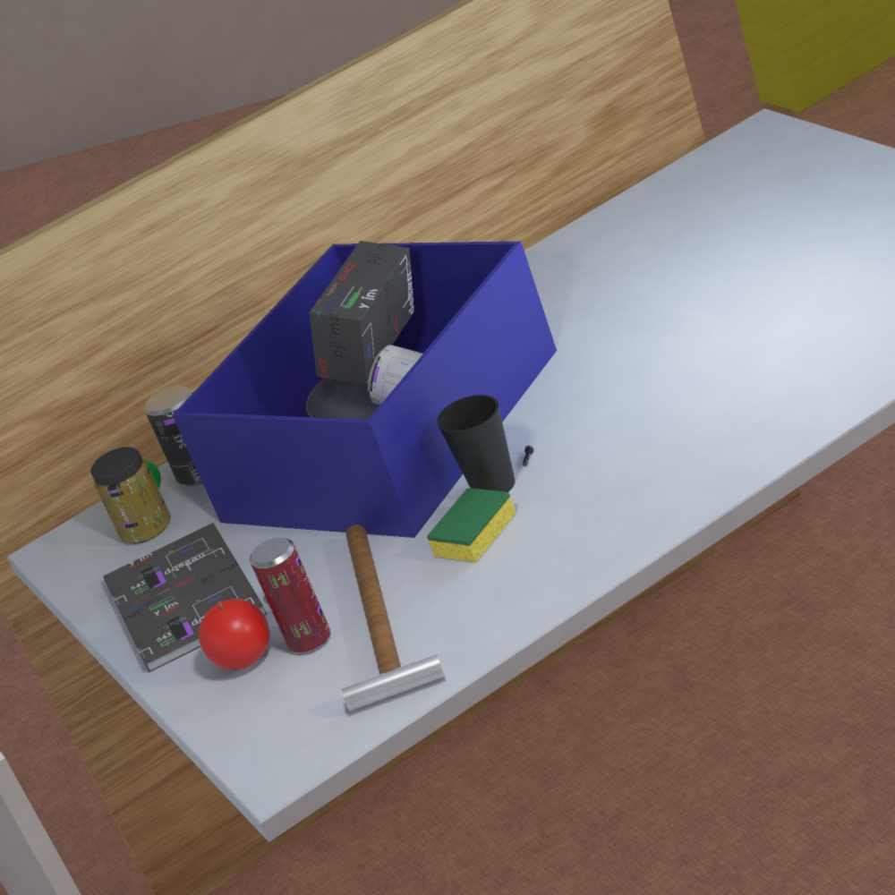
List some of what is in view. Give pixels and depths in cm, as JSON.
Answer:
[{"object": "sponge", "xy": [471, 524], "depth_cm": 246.9}, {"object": "book", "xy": [176, 593], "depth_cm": 257.5}]

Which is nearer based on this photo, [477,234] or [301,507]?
[301,507]

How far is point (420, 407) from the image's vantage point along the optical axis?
254.0 cm

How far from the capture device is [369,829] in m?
3.423

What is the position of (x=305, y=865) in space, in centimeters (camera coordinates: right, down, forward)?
(-22.8, 67.2, 339.7)

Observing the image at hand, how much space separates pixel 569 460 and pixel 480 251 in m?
0.340

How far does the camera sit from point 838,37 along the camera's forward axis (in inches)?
199.36

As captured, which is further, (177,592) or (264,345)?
(264,345)

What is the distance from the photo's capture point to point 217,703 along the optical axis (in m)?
2.387

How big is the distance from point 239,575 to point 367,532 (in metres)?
0.163

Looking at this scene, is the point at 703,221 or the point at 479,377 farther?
the point at 703,221

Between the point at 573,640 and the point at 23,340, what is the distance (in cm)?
117.4

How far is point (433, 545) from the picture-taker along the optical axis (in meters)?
2.480

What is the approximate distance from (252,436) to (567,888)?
0.999 m

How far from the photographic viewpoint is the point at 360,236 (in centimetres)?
316.2

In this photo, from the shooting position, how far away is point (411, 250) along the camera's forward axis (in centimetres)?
281.1

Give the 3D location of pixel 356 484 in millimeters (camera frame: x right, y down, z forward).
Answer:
(-109, 44, 2532)

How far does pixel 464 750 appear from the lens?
3512 mm
